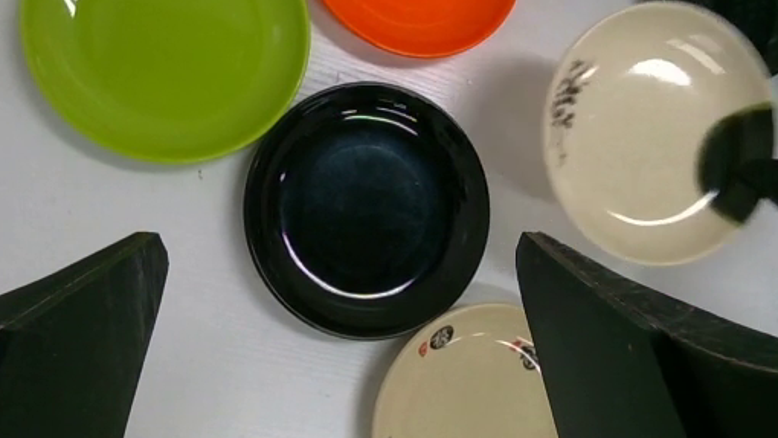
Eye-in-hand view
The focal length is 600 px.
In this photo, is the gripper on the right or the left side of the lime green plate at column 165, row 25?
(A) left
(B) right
(B) right
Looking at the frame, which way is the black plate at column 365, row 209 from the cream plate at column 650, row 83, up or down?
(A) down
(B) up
(A) down
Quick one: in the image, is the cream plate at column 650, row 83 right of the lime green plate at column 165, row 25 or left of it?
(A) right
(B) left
(A) right
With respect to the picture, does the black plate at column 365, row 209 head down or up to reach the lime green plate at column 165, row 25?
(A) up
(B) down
(A) up
